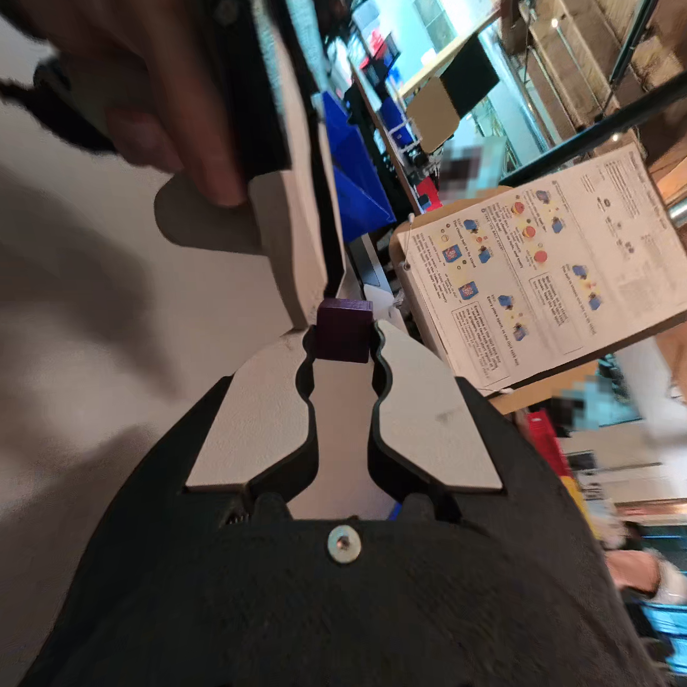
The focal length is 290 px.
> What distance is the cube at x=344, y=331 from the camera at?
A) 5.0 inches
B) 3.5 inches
A
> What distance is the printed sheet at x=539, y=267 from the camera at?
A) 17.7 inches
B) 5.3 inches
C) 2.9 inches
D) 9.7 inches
A
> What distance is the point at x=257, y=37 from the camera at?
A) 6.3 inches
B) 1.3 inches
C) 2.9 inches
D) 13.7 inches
C
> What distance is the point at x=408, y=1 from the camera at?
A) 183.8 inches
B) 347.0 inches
A
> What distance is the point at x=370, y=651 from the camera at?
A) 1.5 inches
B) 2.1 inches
A
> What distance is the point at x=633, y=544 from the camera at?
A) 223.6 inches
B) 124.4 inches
B
